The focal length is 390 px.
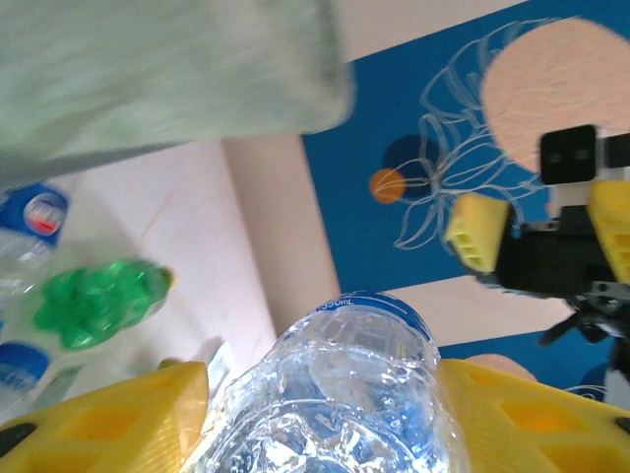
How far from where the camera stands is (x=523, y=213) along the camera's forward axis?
0.653 meters

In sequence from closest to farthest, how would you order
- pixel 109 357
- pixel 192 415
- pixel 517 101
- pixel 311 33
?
pixel 192 415, pixel 311 33, pixel 109 357, pixel 517 101

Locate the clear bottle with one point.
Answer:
(346, 394)

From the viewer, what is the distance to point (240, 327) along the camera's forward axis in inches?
23.72

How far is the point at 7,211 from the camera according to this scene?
9.78 inches

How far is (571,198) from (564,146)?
0.039 meters

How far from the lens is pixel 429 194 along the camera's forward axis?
0.680 meters

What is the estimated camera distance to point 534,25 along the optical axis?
605 millimetres

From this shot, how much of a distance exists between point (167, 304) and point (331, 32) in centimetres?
36.1

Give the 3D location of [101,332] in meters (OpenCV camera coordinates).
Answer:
(-0.160, 0.072, 0.287)

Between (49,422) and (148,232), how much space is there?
16.28 inches

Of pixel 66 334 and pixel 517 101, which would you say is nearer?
pixel 66 334

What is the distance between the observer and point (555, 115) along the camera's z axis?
62.0cm

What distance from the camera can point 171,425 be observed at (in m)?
0.073

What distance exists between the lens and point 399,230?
70.1cm

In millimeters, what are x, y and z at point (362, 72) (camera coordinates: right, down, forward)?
(82, -285, 673)

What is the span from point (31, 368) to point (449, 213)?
0.613 m

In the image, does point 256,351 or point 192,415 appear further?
point 256,351
